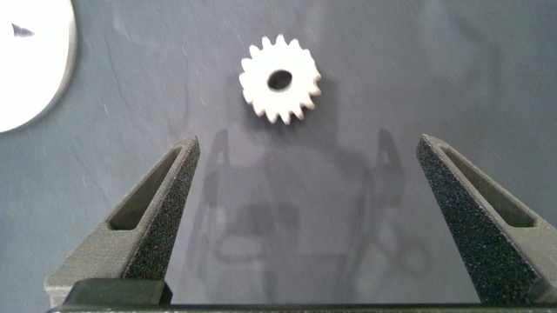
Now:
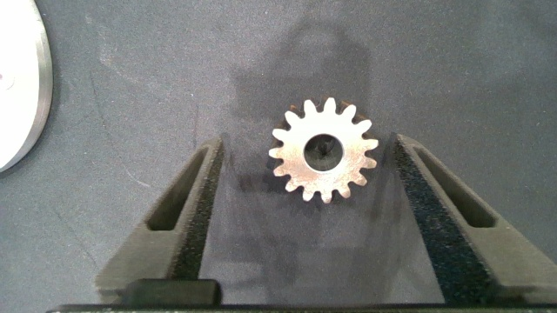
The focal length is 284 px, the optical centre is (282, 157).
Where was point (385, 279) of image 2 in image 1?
[344, 200]
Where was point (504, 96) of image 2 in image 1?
[418, 43]
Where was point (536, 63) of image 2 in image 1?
[438, 17]
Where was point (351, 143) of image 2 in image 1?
[302, 76]
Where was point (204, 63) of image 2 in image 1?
[193, 27]
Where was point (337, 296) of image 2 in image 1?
[306, 218]
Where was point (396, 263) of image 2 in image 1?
[351, 186]
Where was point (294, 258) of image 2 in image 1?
[269, 185]
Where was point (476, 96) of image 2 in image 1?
[398, 44]
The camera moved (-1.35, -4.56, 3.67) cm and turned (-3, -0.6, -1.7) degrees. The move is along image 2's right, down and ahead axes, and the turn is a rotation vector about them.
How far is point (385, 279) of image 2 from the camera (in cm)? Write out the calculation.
Same point in image 1: (344, 200)
Lens distortion: small
Without the rotation = (344, 200) rotated by (3, 0.6, 1.7) degrees = (346, 187)
Shift in y = 187 - 279 = -92 px
Pixels from centre = 187 - 157 = 30 px
Depth = (focal length * move down - pixels from centre * move ahead) / shift = (284 * (-4.56) - 30 * 3.67) / (-92) = (-1295.04 - 110.1) / (-92) = -1405.14 / (-92) = 15.3 cm
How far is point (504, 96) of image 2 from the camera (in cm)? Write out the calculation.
Same point in image 1: (418, 43)
Lens distortion: small
Without the rotation = (418, 43) rotated by (3, 0.6, 1.7) degrees = (428, 29)
Shift in x = 428 - 504 = -76 px
Pixels from centre = 428 - 282 = 146 px
Depth = (focal length * move right - pixels from centre * move ahead) / shift = (284 * (-1.35) - 146 * 3.67) / (-76) = (-383.4 - 535.82) / (-76) = -919.22 / (-76) = 12.1 cm
